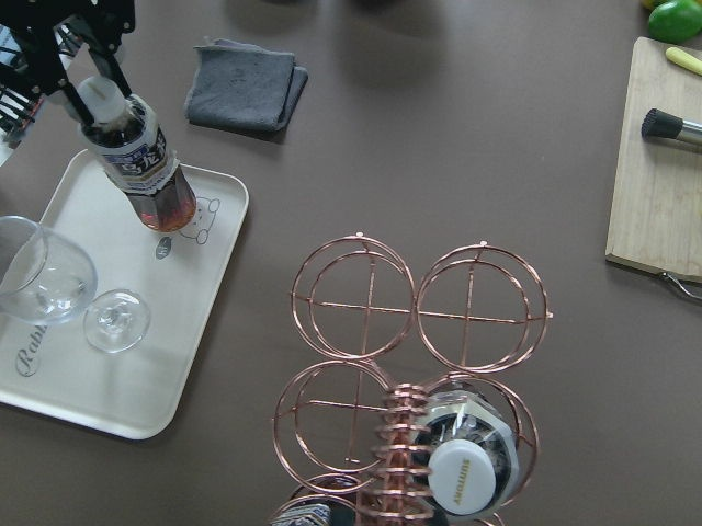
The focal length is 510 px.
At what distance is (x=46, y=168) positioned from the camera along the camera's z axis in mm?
616

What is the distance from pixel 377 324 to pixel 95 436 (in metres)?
0.308

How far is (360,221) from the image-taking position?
597 mm

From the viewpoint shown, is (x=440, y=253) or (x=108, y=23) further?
(x=440, y=253)

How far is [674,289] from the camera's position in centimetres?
57.1

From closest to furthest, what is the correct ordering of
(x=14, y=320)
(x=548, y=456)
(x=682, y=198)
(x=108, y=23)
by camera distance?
1. (x=108, y=23)
2. (x=548, y=456)
3. (x=14, y=320)
4. (x=682, y=198)

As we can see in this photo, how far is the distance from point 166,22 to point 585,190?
1.941ft

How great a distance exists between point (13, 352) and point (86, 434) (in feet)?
0.403

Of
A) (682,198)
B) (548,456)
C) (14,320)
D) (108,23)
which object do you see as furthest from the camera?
(682,198)

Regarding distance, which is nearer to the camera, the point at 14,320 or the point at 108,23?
the point at 108,23

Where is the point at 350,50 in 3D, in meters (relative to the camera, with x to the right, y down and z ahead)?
(-0.001, -0.288, 0.682)

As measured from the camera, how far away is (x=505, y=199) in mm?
608

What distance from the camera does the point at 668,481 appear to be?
503mm

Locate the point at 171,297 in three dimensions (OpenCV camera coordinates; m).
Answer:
(-0.198, 0.035, 0.561)

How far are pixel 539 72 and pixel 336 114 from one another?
0.902ft

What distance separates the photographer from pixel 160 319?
21.75 inches

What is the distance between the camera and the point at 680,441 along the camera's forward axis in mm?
516

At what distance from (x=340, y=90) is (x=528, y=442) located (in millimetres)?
469

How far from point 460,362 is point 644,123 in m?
0.377

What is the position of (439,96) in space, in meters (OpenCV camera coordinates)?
(0.113, -0.218, 0.658)

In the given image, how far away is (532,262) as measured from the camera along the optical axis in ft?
1.906

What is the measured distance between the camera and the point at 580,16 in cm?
70.6

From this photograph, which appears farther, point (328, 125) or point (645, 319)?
point (328, 125)
